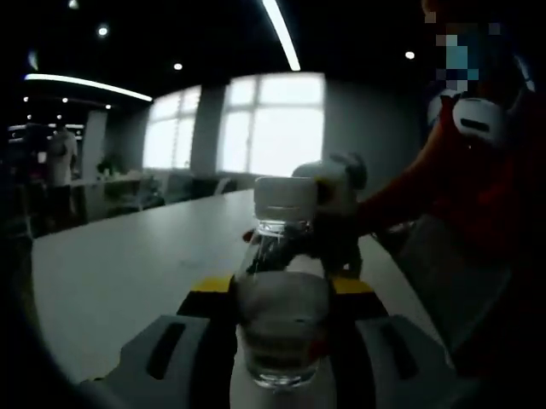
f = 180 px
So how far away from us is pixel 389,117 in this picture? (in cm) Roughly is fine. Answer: Approximately 218cm.
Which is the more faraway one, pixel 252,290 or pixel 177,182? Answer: Pixel 177,182.
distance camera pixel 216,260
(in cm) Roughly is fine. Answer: Approximately 46cm.
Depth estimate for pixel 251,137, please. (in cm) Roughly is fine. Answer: Approximately 280cm.
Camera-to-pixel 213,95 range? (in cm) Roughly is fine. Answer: Approximately 285cm.
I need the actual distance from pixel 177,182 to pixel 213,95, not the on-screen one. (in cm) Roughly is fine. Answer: Approximately 180cm.
